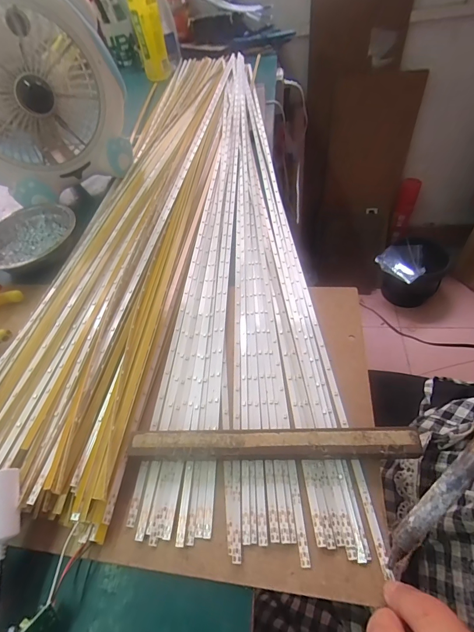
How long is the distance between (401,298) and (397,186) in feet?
1.25

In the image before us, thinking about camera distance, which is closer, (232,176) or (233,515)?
(233,515)

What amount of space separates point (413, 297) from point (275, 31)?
2.934 ft

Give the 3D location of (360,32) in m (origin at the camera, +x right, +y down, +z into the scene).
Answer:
(0.356, -0.817, 0.999)

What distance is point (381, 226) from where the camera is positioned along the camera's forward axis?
47.96 inches

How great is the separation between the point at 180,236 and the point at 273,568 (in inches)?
13.33

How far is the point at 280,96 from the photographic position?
2.955 feet

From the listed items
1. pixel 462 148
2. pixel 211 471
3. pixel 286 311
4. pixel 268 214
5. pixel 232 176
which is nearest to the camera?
pixel 211 471

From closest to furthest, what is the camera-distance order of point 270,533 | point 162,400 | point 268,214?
point 270,533 < point 162,400 < point 268,214

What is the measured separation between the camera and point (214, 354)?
1.071ft

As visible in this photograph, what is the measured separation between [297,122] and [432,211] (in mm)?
608

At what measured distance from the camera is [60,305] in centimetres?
35.1

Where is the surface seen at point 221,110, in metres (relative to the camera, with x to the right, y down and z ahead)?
(-0.028, -0.374, 0.623)

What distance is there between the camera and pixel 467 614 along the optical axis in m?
0.23

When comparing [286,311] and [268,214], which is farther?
[268,214]

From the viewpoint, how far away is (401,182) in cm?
116.5

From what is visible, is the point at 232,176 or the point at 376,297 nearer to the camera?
the point at 232,176

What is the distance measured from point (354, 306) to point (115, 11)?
950 millimetres

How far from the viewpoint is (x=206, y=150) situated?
54.3 centimetres

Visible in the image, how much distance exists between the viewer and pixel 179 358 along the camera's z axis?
1.074 ft

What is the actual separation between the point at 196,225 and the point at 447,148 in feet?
3.79

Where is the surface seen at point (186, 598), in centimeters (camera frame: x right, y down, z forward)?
(-3.3, 18.4, 21.8)

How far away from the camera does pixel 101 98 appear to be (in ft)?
1.60
